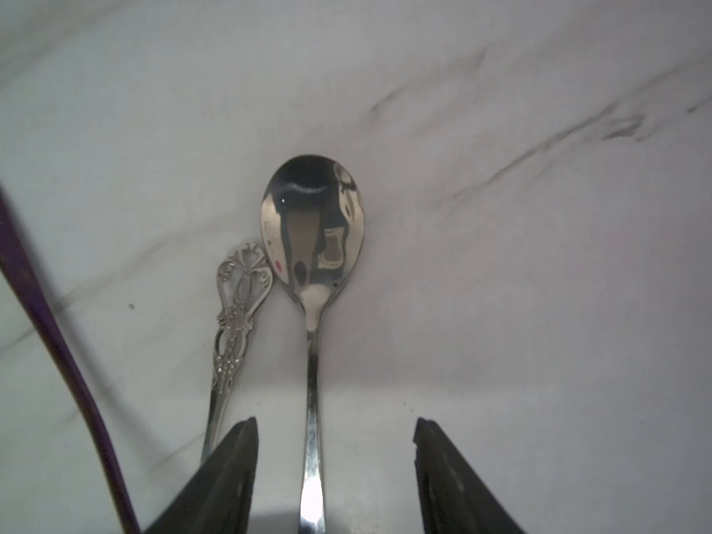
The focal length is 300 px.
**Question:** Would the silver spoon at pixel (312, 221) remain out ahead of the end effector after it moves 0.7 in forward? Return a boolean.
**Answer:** true

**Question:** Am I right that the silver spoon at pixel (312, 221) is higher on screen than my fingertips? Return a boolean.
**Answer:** true

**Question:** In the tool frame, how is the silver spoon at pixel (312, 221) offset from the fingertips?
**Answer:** 0.3 in to the left; 2.2 in up; 1.4 in forward

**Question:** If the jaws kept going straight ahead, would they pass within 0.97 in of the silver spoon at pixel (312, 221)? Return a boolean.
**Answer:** false

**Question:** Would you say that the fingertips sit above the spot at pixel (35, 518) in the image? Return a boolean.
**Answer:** true

